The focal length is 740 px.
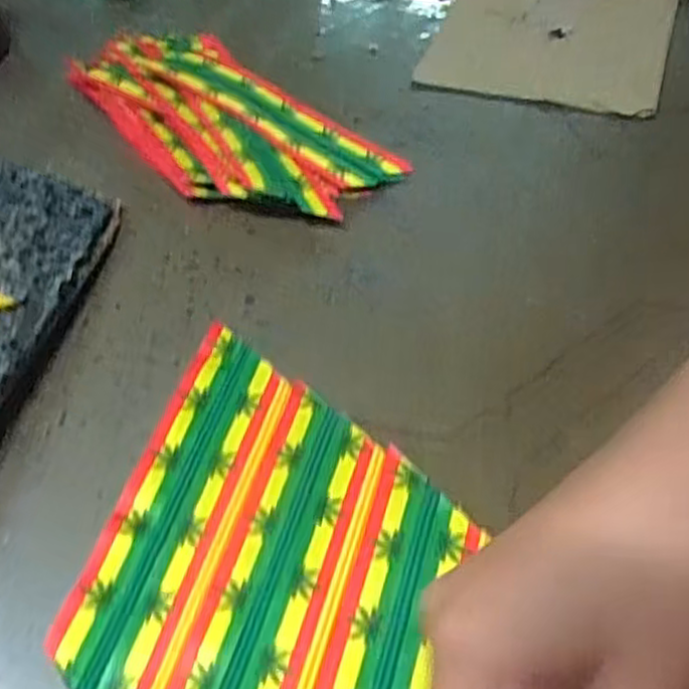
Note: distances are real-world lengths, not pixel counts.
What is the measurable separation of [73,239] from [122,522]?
17.6 cm

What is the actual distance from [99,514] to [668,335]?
277 mm

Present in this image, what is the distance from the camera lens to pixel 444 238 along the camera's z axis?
0.43 metres

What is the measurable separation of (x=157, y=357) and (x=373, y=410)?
0.373 feet

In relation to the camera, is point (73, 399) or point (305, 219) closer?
point (73, 399)

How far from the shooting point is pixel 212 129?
0.45m

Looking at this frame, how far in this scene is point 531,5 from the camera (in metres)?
0.57

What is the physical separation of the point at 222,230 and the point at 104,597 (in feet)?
0.70

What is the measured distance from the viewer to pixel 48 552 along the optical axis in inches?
11.94

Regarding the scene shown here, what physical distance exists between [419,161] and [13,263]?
245 millimetres

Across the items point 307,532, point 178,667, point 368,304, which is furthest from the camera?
point 368,304

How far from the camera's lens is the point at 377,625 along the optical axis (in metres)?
0.28

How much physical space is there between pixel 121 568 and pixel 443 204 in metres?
0.28

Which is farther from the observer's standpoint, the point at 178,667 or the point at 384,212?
the point at 384,212

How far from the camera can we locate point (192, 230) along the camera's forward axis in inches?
16.75

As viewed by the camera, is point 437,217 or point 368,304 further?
point 437,217

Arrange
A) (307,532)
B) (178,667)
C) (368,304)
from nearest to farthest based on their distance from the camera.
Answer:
(178,667)
(307,532)
(368,304)

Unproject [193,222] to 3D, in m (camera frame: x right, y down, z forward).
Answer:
(-0.087, -0.070, 0.430)

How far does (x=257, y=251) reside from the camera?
0.41 m

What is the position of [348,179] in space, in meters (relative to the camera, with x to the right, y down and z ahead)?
(0.002, -0.097, 0.441)

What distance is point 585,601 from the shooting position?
0.18 metres

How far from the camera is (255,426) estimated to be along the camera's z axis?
0.34 meters

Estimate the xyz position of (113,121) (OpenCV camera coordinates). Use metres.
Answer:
(-0.154, -0.148, 0.492)
